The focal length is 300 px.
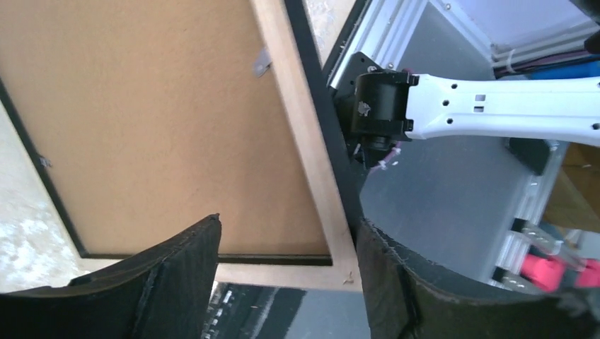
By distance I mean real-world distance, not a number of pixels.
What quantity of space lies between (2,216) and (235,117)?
1.055ft

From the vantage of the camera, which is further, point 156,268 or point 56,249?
point 56,249

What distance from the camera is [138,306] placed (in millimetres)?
72

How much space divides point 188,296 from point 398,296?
69 mm

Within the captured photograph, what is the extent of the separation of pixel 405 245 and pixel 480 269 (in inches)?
8.44

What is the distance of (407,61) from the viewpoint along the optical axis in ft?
1.65

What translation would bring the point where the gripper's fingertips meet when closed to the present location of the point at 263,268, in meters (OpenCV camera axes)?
(-0.015, 0.029, 0.021)

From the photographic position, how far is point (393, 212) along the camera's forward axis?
1.689 ft

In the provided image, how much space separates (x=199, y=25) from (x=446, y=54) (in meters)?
0.50

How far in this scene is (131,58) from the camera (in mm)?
193

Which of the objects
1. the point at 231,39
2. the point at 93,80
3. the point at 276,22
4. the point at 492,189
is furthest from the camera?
the point at 492,189

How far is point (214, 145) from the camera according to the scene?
0.18m

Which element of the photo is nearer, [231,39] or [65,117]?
[231,39]

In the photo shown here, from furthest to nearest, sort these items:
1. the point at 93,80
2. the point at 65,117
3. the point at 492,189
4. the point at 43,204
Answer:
1. the point at 492,189
2. the point at 43,204
3. the point at 65,117
4. the point at 93,80

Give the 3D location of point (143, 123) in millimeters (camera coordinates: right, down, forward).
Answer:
(-109, -33, 205)

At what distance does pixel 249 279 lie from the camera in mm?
176

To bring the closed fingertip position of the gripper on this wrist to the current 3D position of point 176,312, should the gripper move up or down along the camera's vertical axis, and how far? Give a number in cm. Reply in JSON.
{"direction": "down", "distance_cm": 2.0}

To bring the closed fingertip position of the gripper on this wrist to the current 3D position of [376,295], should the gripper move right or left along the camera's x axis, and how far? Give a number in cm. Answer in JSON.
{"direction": "right", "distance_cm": 3.3}

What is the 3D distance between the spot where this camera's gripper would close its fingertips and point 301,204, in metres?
0.01

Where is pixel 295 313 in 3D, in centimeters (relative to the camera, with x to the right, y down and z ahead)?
(-1.4, 21.2, 45.6)

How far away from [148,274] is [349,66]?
43.5 cm

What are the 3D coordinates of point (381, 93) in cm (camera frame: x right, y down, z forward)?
(8.3, -8.5, 32.7)

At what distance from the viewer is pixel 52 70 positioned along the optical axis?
249 mm

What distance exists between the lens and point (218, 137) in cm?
17.2

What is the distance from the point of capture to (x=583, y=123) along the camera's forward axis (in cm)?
25.0

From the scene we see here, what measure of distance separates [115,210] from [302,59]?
22.7 centimetres

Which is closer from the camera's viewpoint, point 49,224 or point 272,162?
point 272,162
